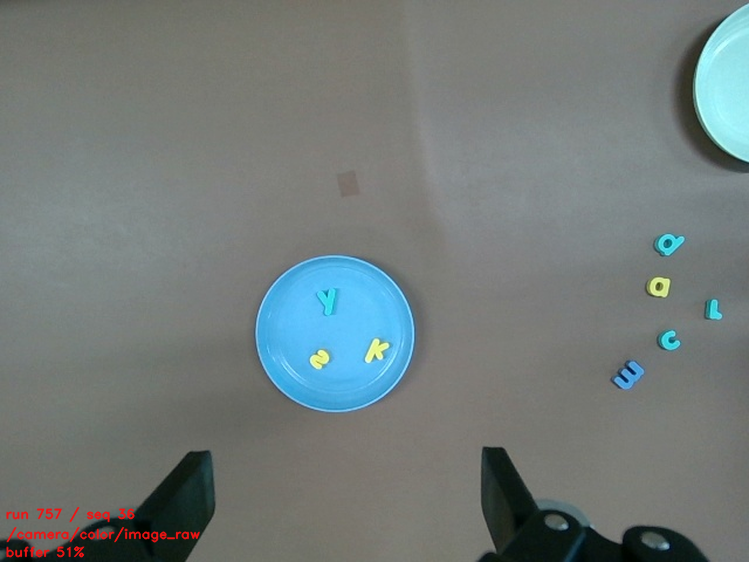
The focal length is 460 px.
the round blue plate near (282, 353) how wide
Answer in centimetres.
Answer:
19.9 cm
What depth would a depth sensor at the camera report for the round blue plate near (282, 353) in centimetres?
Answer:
58.2 cm
